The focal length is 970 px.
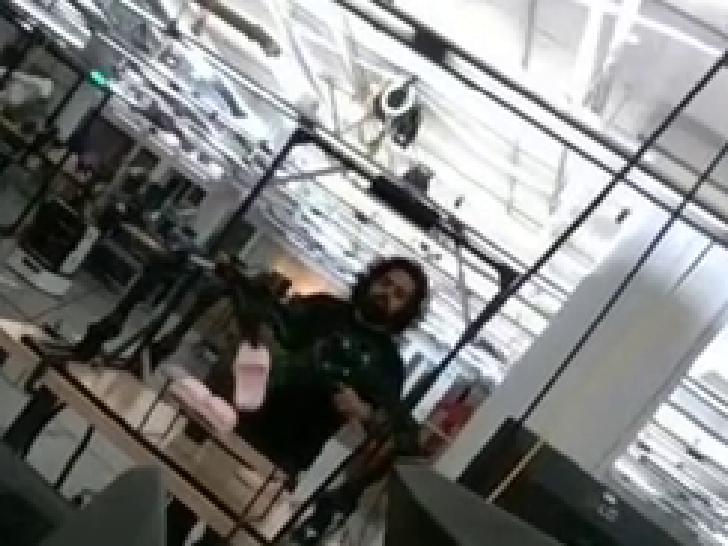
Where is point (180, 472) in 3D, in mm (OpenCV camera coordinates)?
(-492, 534, 2513)

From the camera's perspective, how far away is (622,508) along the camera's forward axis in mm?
2382

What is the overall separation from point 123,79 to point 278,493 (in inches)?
110.93

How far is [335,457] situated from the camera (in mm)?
3055

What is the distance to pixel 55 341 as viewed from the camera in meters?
2.876

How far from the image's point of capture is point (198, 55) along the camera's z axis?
4.879 metres

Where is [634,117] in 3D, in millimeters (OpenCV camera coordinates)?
(1067, -624, 4269)

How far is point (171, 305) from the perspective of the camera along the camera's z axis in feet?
10.991

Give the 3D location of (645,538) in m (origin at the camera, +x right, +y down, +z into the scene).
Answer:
(0.638, 0.621, 2.358)

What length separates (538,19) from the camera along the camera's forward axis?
14.833 feet

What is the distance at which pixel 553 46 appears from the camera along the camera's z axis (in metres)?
4.648

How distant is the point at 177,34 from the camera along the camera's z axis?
4.849 meters

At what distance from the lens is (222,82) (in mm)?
4916

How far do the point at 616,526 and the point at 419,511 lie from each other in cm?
241.8
